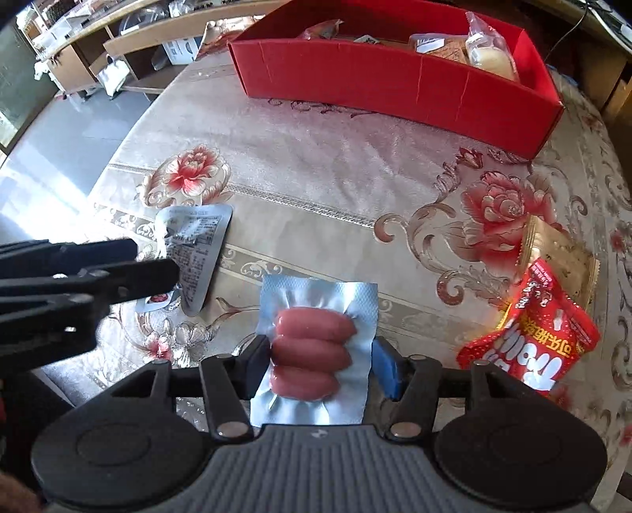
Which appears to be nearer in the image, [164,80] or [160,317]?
[160,317]

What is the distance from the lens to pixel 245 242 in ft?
0.642

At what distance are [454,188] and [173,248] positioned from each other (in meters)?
0.205

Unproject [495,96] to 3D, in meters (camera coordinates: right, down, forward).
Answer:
(0.130, -0.131, 0.159)

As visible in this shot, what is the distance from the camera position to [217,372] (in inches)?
3.27

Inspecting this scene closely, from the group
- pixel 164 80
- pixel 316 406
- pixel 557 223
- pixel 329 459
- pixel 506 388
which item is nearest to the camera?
pixel 329 459

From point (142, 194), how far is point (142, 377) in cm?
20.9

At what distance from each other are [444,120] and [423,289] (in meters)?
0.146

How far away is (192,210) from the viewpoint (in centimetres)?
20.4

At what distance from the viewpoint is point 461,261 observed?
175 mm

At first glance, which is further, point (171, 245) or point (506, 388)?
point (171, 245)

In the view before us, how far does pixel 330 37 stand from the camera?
229mm

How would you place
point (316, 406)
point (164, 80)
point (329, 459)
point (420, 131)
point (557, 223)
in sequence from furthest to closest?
point (164, 80)
point (420, 131)
point (557, 223)
point (316, 406)
point (329, 459)

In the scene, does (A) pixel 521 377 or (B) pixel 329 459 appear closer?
(B) pixel 329 459

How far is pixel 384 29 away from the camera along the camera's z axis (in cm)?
26.9

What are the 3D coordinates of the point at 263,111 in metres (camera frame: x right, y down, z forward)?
(-0.052, -0.152, 0.243)

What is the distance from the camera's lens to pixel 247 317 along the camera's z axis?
0.178m

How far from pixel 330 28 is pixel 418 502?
0.351 meters

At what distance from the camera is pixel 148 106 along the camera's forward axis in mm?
754

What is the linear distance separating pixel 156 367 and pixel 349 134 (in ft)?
0.705

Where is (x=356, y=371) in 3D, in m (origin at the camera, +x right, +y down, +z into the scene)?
(0.018, 0.047, 0.135)

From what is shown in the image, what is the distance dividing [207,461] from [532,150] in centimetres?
28.1

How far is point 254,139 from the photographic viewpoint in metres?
0.229
